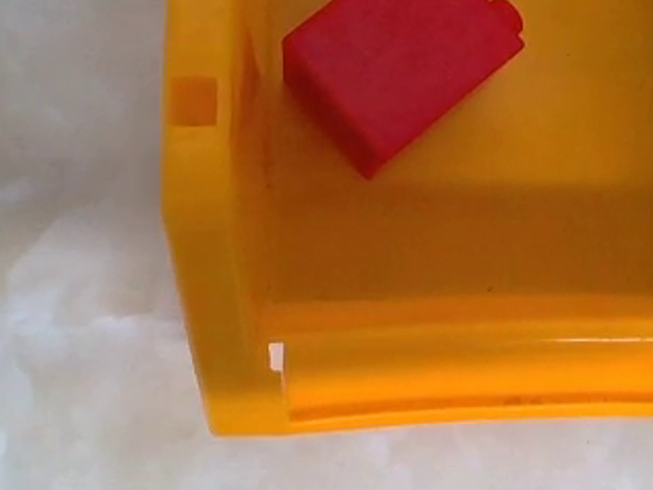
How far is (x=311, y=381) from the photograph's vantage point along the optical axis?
15.1 cm

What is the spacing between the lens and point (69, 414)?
0.620 feet

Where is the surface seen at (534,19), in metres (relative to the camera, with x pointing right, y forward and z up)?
(0.051, 0.192, 0.055)

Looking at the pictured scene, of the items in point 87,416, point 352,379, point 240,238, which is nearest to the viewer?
point 240,238

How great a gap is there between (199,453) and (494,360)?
7.6 cm

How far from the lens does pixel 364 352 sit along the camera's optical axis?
0.485 feet

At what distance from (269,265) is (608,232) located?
81 mm

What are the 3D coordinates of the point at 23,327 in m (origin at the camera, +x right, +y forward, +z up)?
(-0.068, 0.189, -0.018)

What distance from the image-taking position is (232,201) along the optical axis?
0.116m

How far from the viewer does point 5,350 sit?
18.9 cm

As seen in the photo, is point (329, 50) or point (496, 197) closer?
point (329, 50)

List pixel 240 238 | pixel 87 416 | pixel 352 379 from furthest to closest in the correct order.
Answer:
1. pixel 87 416
2. pixel 352 379
3. pixel 240 238

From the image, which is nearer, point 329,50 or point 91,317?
point 329,50

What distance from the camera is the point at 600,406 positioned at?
161 millimetres

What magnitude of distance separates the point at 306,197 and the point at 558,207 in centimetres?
6.0

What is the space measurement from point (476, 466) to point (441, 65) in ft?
0.308

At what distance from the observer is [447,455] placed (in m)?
0.191

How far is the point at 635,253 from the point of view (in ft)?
0.626

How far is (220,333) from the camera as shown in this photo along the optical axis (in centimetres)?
13.6

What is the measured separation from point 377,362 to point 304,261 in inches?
1.79

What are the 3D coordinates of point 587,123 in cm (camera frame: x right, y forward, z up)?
(6.3, 19.2, 2.9)

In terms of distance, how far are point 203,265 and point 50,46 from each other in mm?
97

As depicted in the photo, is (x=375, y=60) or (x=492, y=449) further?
(x=492, y=449)
